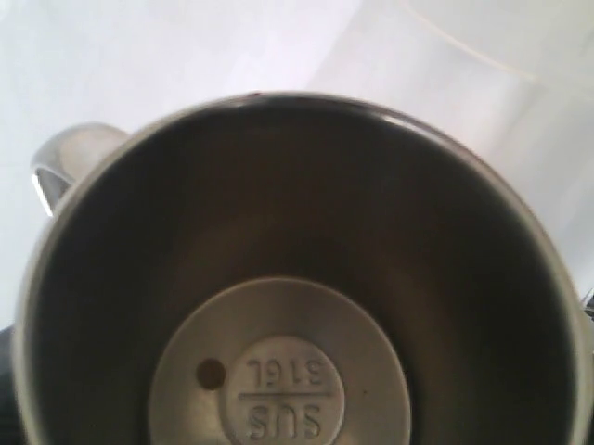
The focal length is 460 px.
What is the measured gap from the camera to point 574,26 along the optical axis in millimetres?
395

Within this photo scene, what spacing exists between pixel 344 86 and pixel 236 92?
87 mm

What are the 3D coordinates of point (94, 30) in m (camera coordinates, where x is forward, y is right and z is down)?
(0.311, -0.136, -0.116)

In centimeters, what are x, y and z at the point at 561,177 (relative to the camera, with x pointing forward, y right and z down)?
(46.2, 26.7, -2.4)

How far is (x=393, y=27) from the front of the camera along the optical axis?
35.7cm

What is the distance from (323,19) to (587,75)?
257 mm

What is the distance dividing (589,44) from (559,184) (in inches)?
5.27

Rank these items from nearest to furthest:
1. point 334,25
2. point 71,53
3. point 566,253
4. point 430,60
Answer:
point 71,53 → point 334,25 → point 430,60 → point 566,253

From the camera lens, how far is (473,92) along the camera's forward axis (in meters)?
0.40

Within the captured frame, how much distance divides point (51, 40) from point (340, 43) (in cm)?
20.3

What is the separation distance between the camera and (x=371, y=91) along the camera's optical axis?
37.5cm

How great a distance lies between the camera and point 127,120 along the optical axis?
340 millimetres

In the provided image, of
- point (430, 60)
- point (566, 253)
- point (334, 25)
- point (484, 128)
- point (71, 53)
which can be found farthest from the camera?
point (566, 253)

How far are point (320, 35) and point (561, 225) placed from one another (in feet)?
1.10

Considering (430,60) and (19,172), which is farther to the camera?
(430,60)

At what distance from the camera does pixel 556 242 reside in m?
0.50

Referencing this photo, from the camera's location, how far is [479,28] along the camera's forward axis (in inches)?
14.74

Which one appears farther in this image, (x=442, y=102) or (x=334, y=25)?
(x=442, y=102)

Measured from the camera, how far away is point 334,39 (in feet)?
1.15

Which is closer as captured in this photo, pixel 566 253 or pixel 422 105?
pixel 422 105

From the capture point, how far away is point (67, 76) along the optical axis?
319 mm

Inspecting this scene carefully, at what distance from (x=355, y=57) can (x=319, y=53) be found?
0.098 ft

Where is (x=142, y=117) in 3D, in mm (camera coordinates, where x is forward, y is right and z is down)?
(341, -114, -63)
